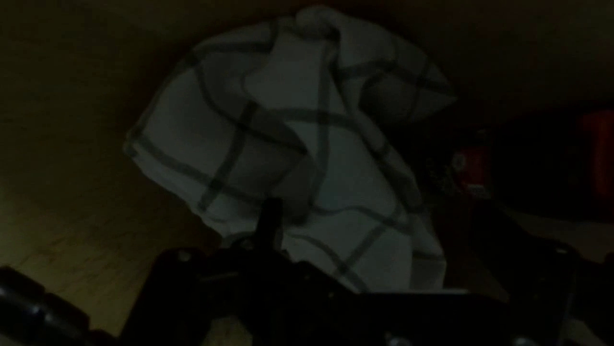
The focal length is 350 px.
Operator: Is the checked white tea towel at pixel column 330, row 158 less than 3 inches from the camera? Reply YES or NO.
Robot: NO.
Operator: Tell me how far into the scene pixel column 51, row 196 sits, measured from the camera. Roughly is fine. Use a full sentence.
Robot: The range from the camera to pixel column 51, row 196 is 5 inches.
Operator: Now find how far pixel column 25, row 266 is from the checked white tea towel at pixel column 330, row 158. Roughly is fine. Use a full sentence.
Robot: The segment joining the checked white tea towel at pixel column 330, row 158 and pixel column 25, row 266 has a length of 5 inches.
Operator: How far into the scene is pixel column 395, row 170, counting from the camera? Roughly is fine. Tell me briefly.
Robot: Pixel column 395, row 170 sits 6 inches from the camera.
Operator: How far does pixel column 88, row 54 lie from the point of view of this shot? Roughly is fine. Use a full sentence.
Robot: Pixel column 88, row 54 appears at a camera distance of 4 inches.
